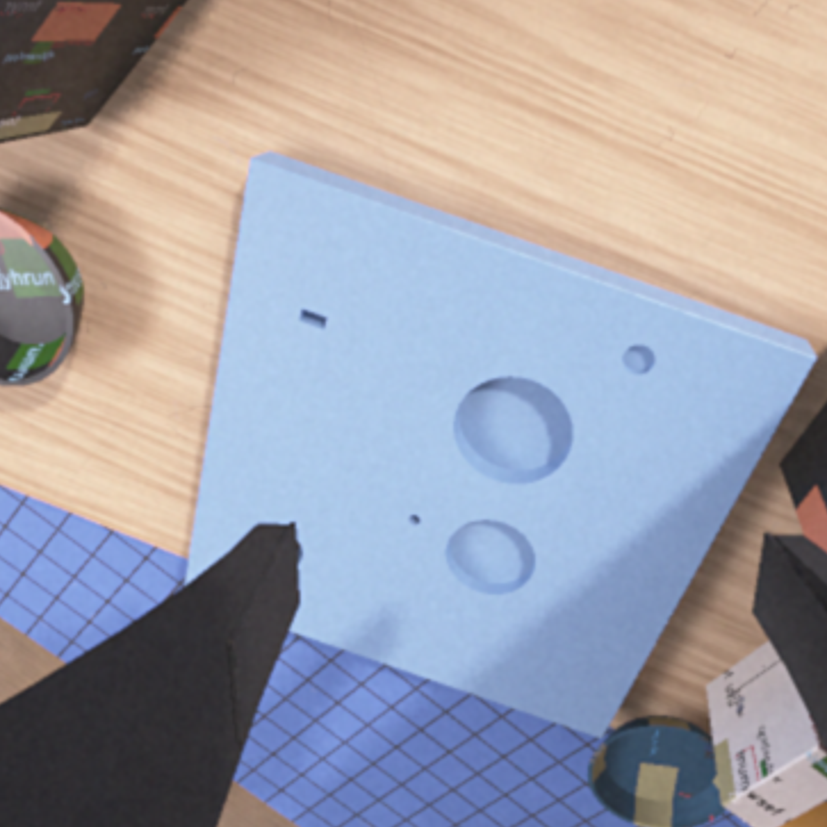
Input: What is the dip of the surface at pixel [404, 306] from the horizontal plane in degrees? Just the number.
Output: 0
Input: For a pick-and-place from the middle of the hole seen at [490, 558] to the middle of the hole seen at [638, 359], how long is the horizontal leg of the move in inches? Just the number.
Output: 3.6
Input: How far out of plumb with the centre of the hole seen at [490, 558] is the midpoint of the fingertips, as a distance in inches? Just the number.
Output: 3.7
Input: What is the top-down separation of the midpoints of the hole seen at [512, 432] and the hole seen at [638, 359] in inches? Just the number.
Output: 1.9
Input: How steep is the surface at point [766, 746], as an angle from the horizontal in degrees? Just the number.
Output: 90
